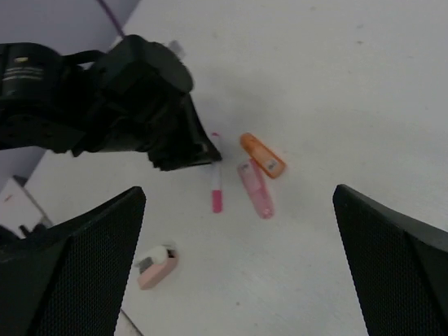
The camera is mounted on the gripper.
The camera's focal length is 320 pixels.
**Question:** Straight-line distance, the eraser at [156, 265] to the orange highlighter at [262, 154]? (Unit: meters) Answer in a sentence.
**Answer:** The straight-line distance between the eraser at [156, 265] and the orange highlighter at [262, 154] is 0.208 meters.

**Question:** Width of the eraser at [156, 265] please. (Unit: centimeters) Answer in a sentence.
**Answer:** The eraser at [156, 265] is roughly 4.1 centimeters across.

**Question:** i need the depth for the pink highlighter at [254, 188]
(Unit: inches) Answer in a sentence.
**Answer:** From where the picture was taken, the pink highlighter at [254, 188] is about 16.4 inches away.

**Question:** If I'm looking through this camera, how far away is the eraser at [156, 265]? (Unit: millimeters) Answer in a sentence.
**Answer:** The depth of the eraser at [156, 265] is 432 millimeters.

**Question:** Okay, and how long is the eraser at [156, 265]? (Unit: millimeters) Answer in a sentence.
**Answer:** The estimate for the length of the eraser at [156, 265] is 61 millimeters.

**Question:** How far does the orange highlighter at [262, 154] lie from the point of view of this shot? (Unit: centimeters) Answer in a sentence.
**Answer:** The range from the camera to the orange highlighter at [262, 154] is 43.0 centimeters.

